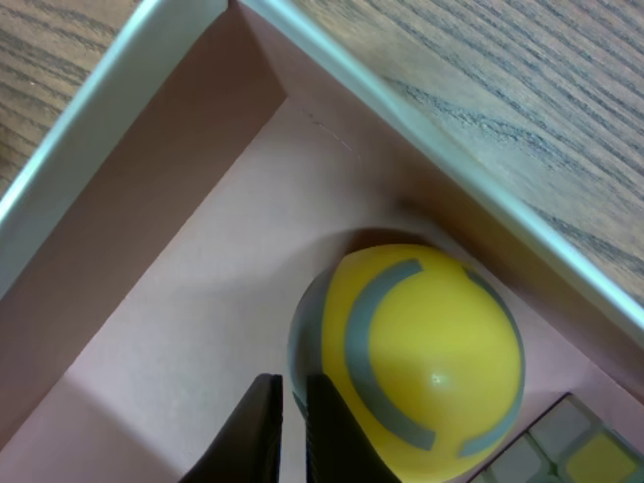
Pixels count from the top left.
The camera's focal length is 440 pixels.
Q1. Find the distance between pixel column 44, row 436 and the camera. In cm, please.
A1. 15.8 centimetres

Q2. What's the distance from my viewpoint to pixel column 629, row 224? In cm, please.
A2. 14.1 centimetres

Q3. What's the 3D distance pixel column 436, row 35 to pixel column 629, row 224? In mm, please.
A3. 83 millimetres

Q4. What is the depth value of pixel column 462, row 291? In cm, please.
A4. 10.5 centimetres

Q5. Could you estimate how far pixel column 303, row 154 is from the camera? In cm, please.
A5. 14.2 centimetres

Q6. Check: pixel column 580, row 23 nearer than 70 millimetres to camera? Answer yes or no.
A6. no

